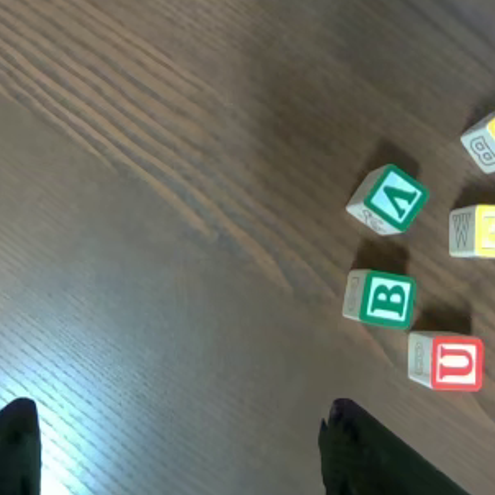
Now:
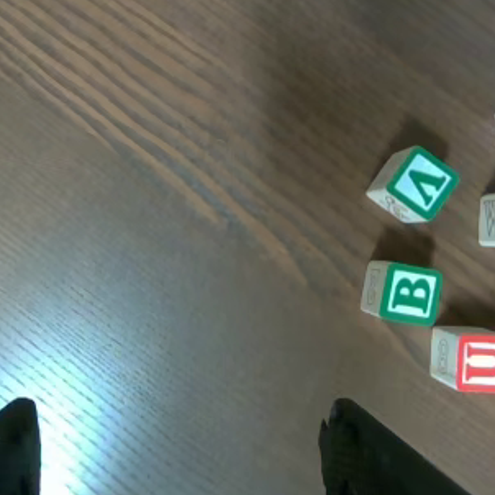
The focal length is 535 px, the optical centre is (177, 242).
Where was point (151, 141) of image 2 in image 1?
[148, 160]
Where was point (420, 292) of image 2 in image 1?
[396, 297]
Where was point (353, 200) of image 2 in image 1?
[333, 214]
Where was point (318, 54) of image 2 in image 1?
[300, 83]
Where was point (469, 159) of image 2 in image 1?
[438, 177]
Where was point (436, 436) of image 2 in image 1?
[415, 435]
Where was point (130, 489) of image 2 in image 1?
[127, 489]
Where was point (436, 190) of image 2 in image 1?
[409, 205]
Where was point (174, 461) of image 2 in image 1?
[169, 461]
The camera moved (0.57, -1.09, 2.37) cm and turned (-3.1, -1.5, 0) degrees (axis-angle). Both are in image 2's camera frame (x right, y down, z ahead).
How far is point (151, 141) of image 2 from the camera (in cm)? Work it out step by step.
In image 1: (148, 160)
Lens distortion: small
Without the rotation = (148, 160) rotated by (3.1, 1.5, 0) degrees = (162, 130)
Parallax in x = 162 - 151 = 11 px
Pixels from centre = 162 - 177 = -15 px
Depth = (focal length · move right - pixels from centre · move ahead) / parallax = (535 · 0.57 - (-15) · 2.37) / 11 = (304.95 - (-35.55)) / 11 = 340.5 / 11 = 31.0 cm
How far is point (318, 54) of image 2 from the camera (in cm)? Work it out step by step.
In image 1: (300, 83)
Lens distortion: small
Without the rotation = (300, 83) rotated by (3.1, 1.5, 0) degrees = (317, 50)
Parallax in y = 50 - 54 = -4 px, too small to triangulate
Estimated depth ≈ 31.2 cm
